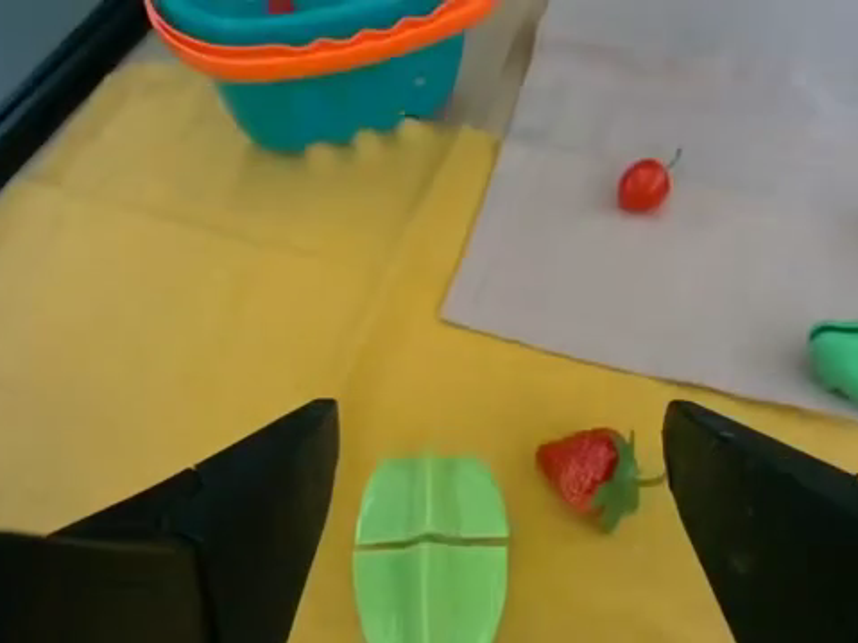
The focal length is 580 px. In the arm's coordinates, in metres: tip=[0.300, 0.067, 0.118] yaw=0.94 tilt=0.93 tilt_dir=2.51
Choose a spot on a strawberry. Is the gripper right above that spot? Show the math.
Strawberry: pixel (588, 470)
Spot straight below the gripper: (472, 538)
Offset right in the picture ≈ 0.042 m
Offset up in the picture ≈ 0.026 m
Picture right, in the arm's axes = (cos(yaw), sin(yaw)) = (cos(0.94), sin(0.94)) = (0.590, 0.808)
Picture up, in the arm's axes = (-sin(yaw), cos(yaw)) = (-0.808, 0.590)
Move = offset right × picture right + offset up × picture up = 0.042 × (0.590, 0.808) + 0.026 × (-0.808, 0.590) = (0.004, 0.049) m
Target = tip + move = (0.300, 0.067) + (0.004, 0.049) = (0.304, 0.116) m
Distance to move = √(0.004² + 0.049²) = 0.049 m
Lined up (within 0.02 m)? 0.049 ≥ 0.02, so no
